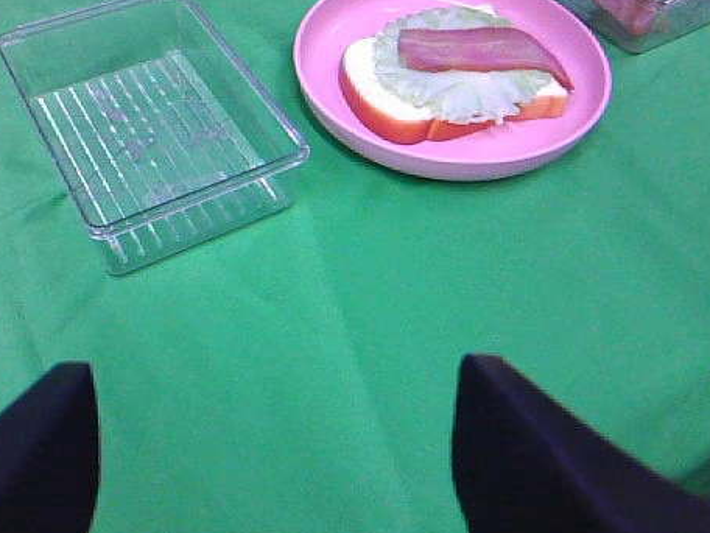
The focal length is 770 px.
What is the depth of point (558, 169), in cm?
49.8
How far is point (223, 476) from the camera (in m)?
0.365
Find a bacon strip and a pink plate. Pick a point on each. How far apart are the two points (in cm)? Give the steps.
Bacon strip: at (485, 49), depth ≈ 52.6 cm
Pink plate: at (354, 11), depth ≈ 57.8 cm
Difference across the image ≈ 9.2 cm
Depth difference = 57.8 - 52.6 = 5.2 cm
Distance = √(difference across the image² + depth difference²) = √(9.2² + 5.2²) = 10.6 cm
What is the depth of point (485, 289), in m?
0.436
